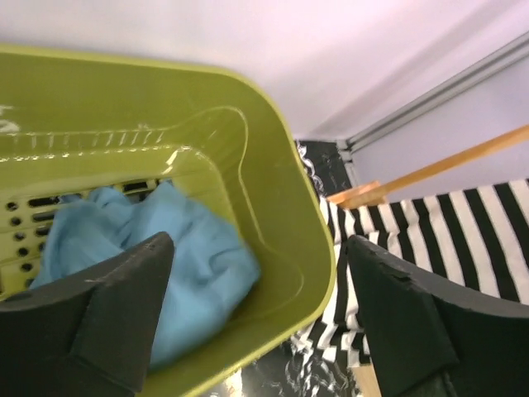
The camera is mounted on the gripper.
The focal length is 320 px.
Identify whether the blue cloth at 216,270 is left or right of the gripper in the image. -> left
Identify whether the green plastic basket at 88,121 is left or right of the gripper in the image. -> left
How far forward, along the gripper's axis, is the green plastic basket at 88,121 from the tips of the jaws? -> 0.200 m
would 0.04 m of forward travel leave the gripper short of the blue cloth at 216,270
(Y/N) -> Y
